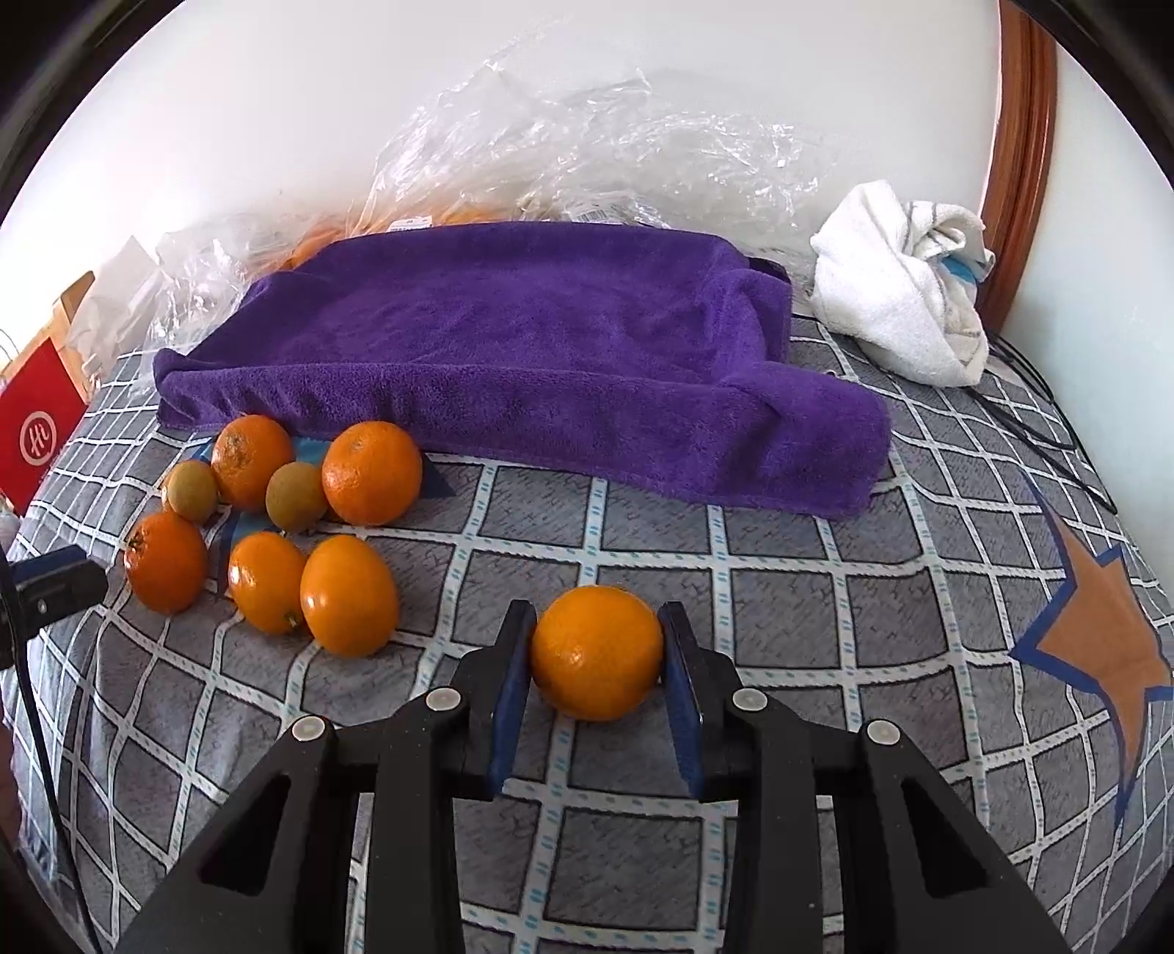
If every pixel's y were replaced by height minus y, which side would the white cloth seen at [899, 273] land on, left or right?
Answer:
Right
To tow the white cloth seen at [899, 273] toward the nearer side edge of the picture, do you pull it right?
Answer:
Yes
